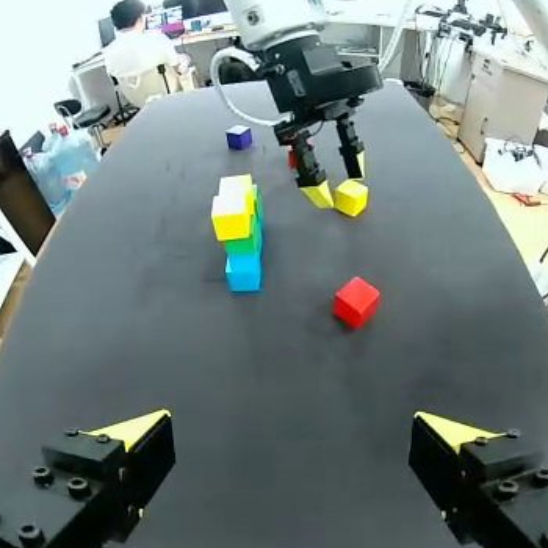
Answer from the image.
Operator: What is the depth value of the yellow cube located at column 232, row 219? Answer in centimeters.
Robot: 28.1 centimeters.
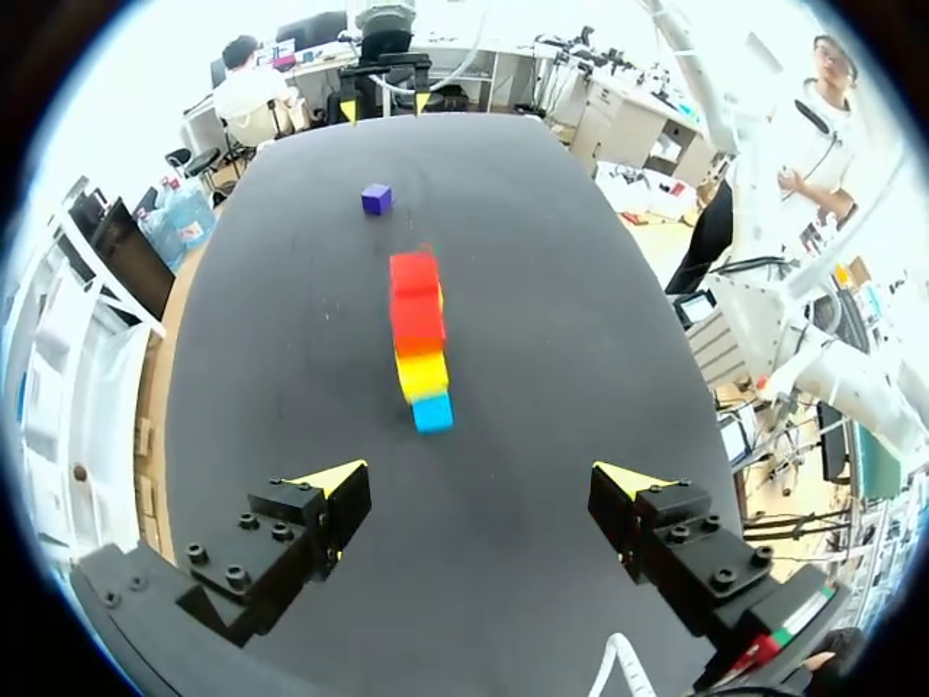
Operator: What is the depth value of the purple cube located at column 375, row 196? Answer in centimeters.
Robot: 34.5 centimeters.
